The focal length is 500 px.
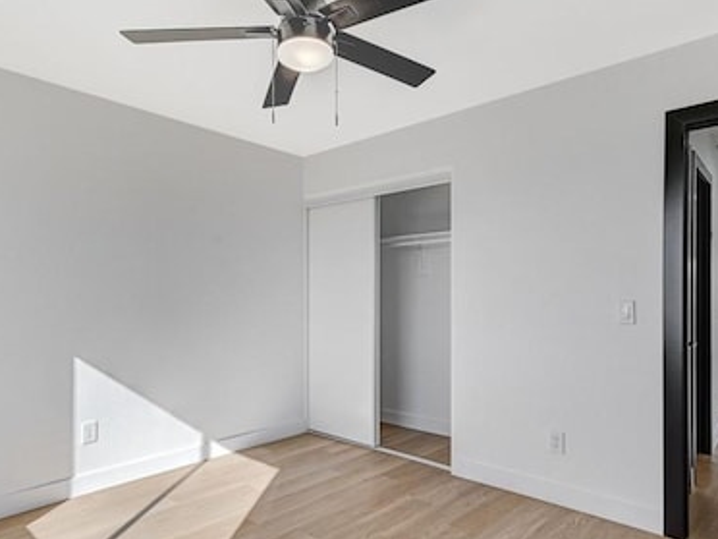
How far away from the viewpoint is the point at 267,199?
163 inches

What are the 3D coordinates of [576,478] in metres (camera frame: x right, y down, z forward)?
(1.22, 1.18, 2.72)

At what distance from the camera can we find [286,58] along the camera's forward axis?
5.95 feet

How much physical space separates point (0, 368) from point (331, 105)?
2.46 meters

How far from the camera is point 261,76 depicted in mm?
2882

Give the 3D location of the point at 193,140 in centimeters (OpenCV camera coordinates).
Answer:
(-119, -92, 366)

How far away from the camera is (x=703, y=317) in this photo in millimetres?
3678

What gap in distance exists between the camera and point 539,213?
9.72 ft

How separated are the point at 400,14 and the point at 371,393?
8.77ft

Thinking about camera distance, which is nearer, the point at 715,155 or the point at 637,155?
the point at 637,155

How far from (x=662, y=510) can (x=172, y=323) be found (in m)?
3.12

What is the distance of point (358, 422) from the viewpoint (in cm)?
397

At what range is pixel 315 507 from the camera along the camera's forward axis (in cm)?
278

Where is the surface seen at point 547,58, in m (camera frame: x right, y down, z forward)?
(0.98, -1.08, 2.67)

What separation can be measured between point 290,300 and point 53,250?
1.85 metres

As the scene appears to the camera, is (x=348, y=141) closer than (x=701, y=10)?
No

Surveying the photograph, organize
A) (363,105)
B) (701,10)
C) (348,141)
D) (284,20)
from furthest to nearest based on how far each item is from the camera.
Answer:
(348,141), (363,105), (701,10), (284,20)

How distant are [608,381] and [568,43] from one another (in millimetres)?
1741

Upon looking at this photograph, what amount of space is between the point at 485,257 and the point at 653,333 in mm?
1046

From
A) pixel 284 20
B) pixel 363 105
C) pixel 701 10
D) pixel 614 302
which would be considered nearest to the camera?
pixel 284 20

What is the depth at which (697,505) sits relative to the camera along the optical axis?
2.76m

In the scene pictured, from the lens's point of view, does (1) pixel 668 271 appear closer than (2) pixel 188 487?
Yes

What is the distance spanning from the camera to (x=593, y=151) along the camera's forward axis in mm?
2775
